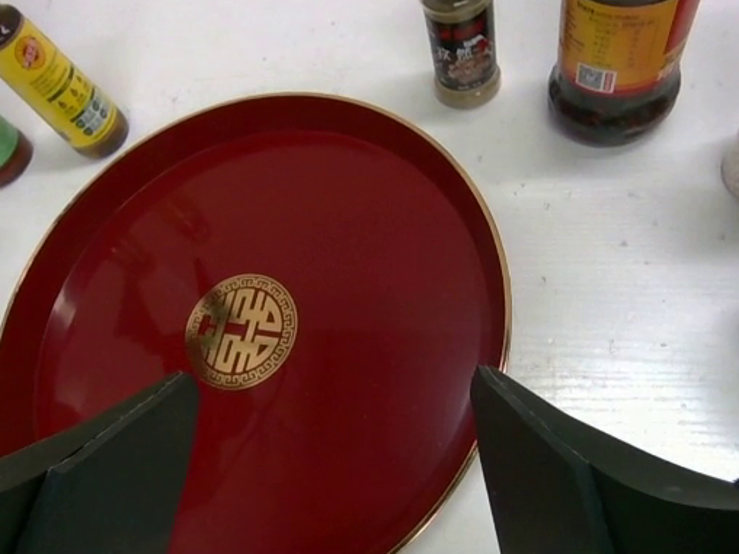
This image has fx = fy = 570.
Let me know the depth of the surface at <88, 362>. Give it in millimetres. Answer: Around 343 mm.
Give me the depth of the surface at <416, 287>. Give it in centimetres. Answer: Looks like 31 cm.
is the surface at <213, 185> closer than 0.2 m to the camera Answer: nope
